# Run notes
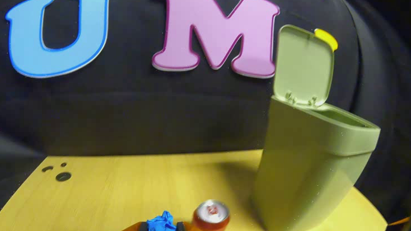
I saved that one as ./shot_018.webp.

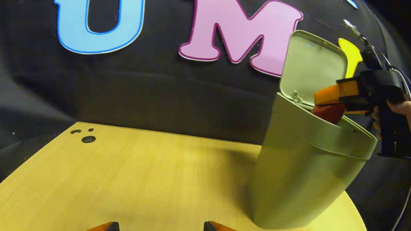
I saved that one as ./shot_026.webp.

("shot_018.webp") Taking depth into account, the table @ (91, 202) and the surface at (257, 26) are 68.7 cm apart.
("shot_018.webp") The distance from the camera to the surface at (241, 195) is 42.5 cm.
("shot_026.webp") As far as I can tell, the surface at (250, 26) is 46.4 cm from the camera.
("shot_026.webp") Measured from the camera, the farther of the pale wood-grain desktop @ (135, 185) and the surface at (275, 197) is the pale wood-grain desktop @ (135, 185).
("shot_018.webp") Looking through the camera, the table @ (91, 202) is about 31.1 cm away.
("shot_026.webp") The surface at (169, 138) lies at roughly 65.6 cm from the camera.
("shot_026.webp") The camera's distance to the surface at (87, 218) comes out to 24.4 cm.
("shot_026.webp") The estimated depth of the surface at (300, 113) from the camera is 26.0 cm.
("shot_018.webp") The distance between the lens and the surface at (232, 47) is 45.6 cm.
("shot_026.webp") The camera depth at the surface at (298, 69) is 37.7 cm.
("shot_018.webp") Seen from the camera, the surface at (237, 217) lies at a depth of 34.5 cm.
